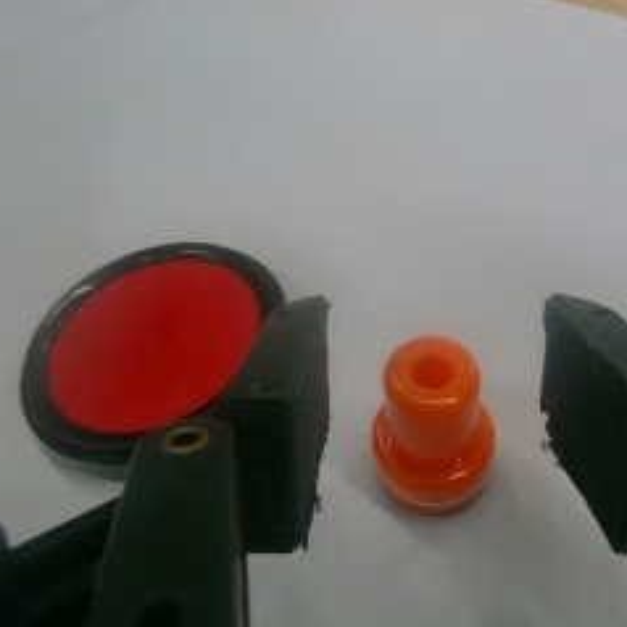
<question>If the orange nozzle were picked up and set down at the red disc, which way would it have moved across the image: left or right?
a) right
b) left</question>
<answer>b) left</answer>
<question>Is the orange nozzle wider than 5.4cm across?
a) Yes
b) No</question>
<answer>b) No</answer>
